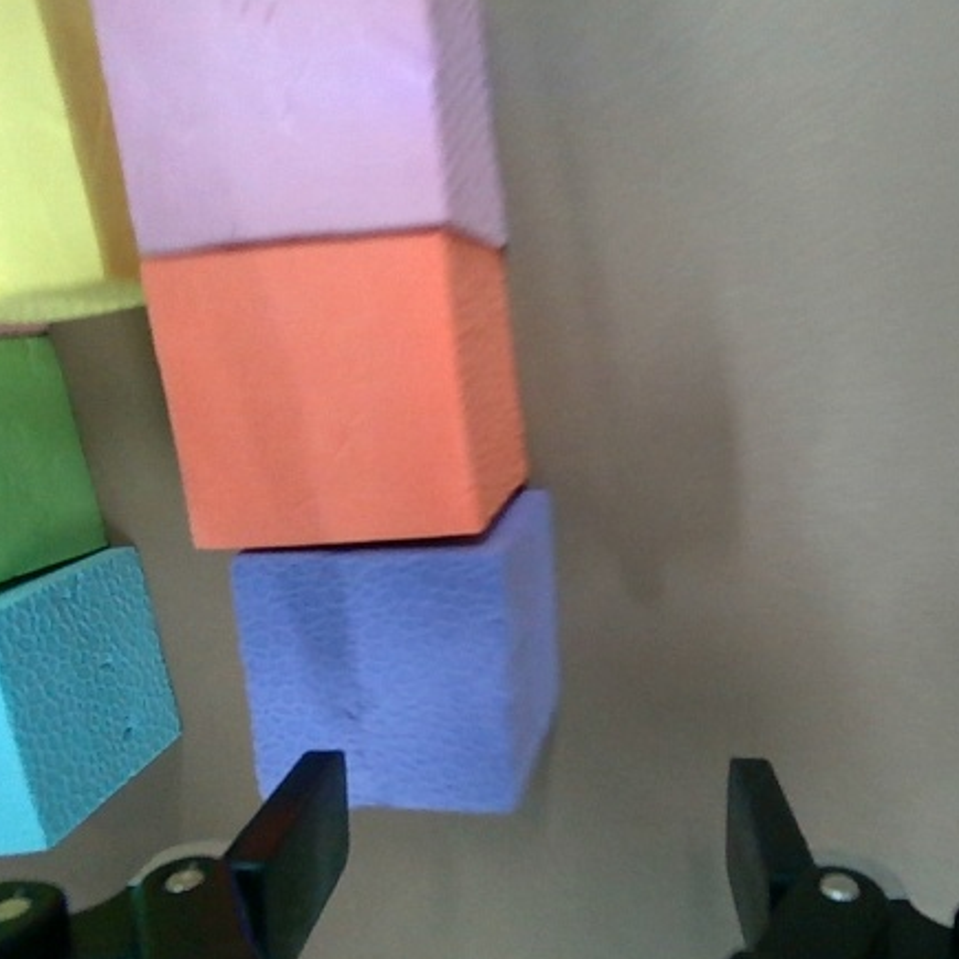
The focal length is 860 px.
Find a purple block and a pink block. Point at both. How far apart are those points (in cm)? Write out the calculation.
Purple block: at (404, 658), depth: about 17.3 cm
Pink block: at (300, 93), depth: about 15.5 cm
Offset in the image plane: about 10.8 cm
Depth offset = 17.3 - 15.5 = 1.8 cm
Straight-line distance = sqrt(offset in the image plane^2 + depth offset^2) = sqrt(10.8^2 + 1.8^2) = 10.9 cm
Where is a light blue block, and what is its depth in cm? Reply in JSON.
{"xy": [18, 704], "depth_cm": 19.4}
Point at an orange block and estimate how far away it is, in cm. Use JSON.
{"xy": [345, 389], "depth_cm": 16.6}
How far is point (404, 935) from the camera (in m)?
0.258
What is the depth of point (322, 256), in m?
0.161
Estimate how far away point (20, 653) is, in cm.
19.6
